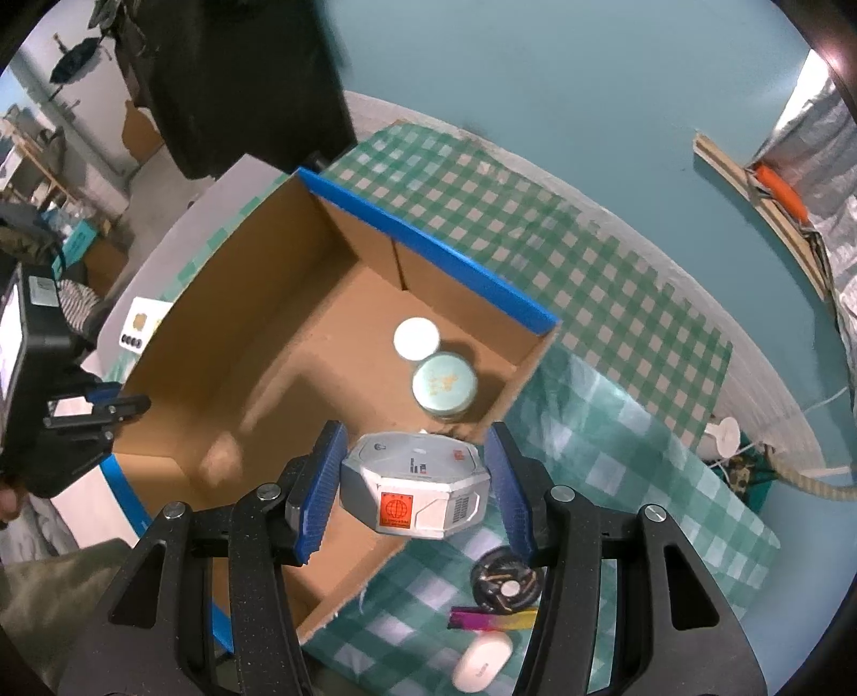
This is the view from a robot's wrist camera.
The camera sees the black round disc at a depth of 19.7 centimetres.
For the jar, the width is 3.3 centimetres.
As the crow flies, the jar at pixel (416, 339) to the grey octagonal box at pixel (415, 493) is 14.0 centimetres.
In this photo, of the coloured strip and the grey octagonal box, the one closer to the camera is the grey octagonal box.
